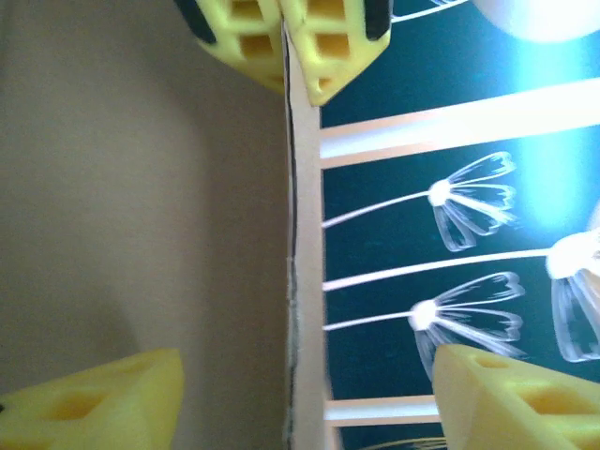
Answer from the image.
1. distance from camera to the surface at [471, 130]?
384 mm
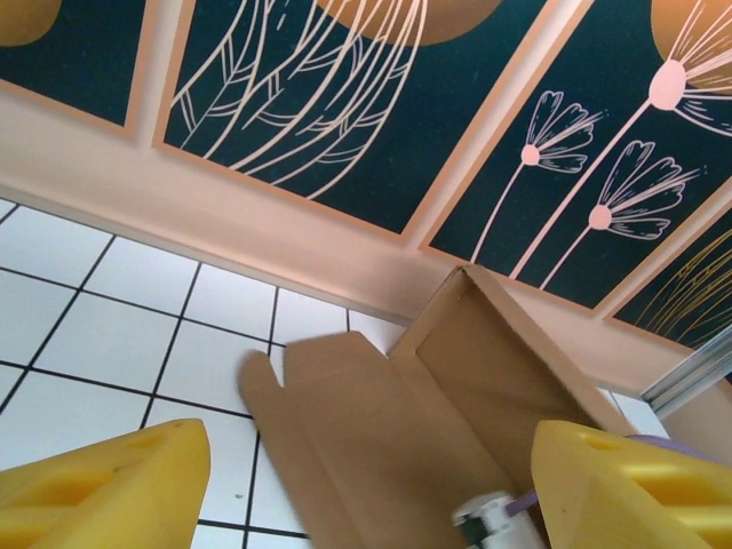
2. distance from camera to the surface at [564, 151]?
543 mm
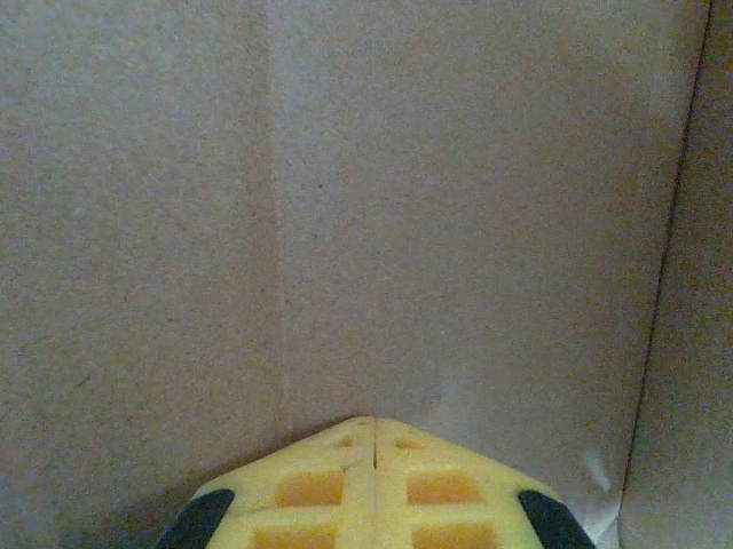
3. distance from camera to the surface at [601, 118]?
144 mm
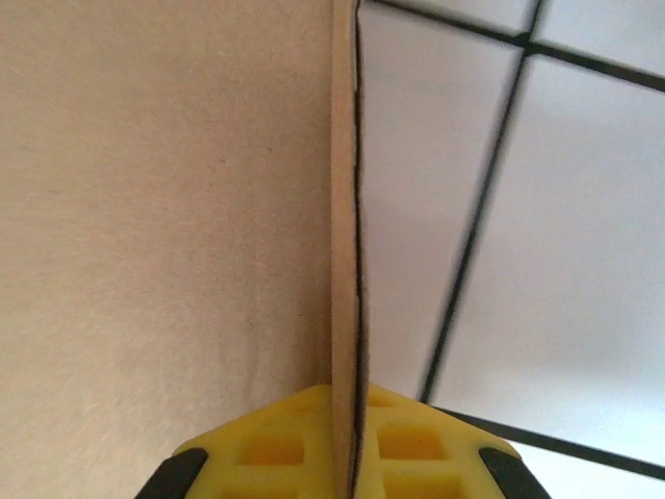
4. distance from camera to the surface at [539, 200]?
109 mm
